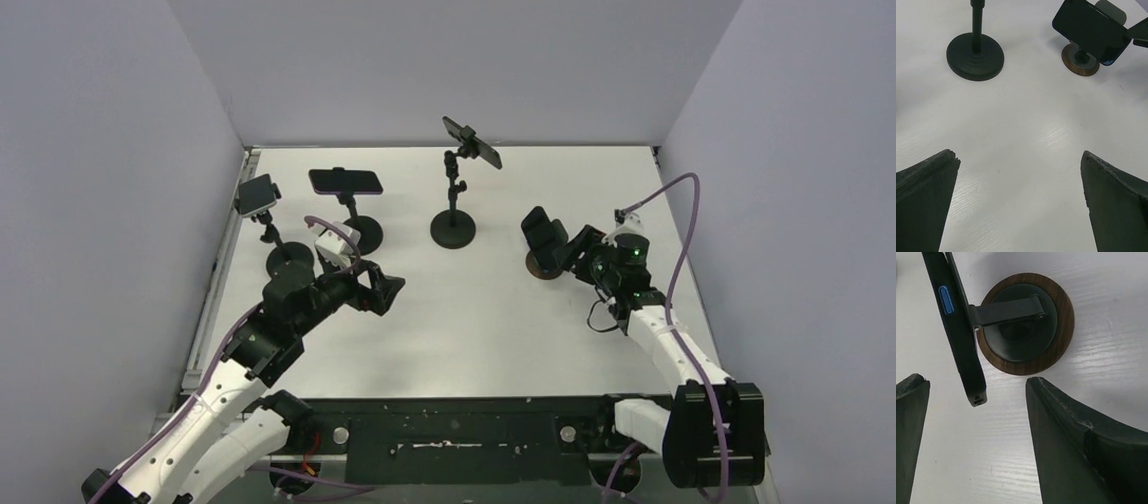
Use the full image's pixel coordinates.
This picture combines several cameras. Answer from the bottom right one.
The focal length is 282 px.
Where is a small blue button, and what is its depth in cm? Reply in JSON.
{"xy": [946, 299], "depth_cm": 15.4}
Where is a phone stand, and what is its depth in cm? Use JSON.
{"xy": [1019, 320], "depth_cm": 22.8}
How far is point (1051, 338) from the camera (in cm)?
23.6
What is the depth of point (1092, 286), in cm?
23.2
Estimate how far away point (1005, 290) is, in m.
0.264
